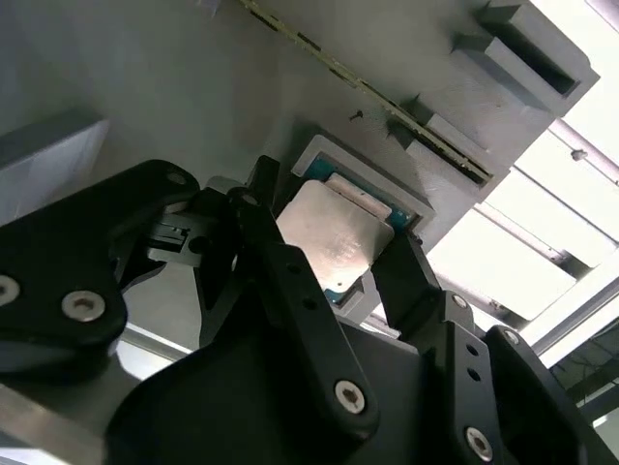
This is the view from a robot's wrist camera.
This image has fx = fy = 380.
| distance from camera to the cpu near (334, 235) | 15cm. |
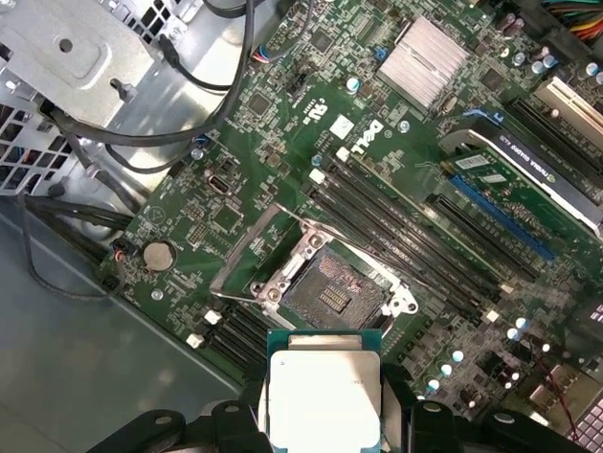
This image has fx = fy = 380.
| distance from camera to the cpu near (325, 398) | 14cm. |
